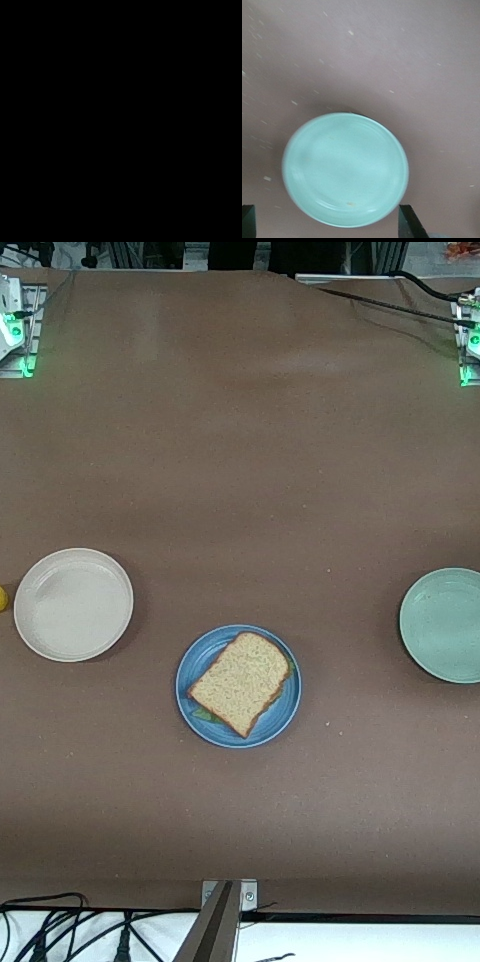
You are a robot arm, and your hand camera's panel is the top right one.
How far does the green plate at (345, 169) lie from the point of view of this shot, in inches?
16.1 inches

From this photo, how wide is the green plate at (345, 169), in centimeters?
20.8 centimeters

